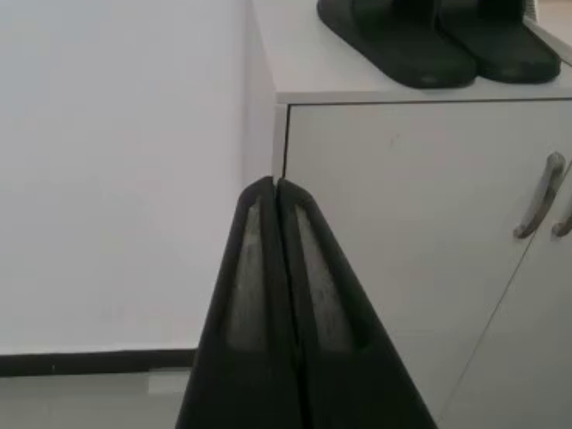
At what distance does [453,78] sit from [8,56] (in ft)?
1.798

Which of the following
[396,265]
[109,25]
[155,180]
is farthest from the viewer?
[155,180]

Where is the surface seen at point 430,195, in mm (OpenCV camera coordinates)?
(130, -17, 475)

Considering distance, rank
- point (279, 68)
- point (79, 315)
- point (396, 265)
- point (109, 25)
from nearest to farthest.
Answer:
point (279, 68)
point (396, 265)
point (109, 25)
point (79, 315)

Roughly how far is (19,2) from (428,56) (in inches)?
19.42

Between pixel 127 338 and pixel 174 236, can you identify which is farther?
pixel 127 338

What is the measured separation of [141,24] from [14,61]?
178 millimetres

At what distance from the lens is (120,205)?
2.590 ft

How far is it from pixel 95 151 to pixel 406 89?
1.624 feet

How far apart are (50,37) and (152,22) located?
13.5 centimetres

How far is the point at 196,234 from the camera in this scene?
848 millimetres

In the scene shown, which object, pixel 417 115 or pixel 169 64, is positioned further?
pixel 169 64

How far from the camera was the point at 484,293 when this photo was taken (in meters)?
0.586

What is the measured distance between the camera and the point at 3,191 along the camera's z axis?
742 mm

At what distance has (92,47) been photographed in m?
0.635

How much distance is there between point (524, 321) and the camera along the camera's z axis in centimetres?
63.2

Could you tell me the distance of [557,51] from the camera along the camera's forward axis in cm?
46.9

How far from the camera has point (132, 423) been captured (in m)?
0.980

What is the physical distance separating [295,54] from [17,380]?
37.13 inches

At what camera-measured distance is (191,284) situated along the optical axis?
3.029 ft

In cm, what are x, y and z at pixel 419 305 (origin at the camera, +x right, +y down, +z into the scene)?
(14.7, 10.3, 58.0)

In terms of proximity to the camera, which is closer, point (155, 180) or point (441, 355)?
point (441, 355)

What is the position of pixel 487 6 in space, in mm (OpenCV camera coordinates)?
(193, -201, 506)
